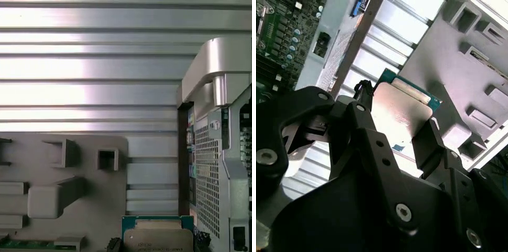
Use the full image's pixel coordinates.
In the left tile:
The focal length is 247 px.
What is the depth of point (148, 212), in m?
0.366
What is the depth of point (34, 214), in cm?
22.0
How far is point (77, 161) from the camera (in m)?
0.362
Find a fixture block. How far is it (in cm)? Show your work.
Position in the image: (51, 204)
Opposite edges: (54, 184), (61, 215)
Size in the image = sqrt((61 - 54)^2 + (215 - 184)^2) = 32 px
True size: about 3.0 cm
Distance from the camera = focal length * true size / size in the image = 247 * 3.0 / 32 = 23.2 cm
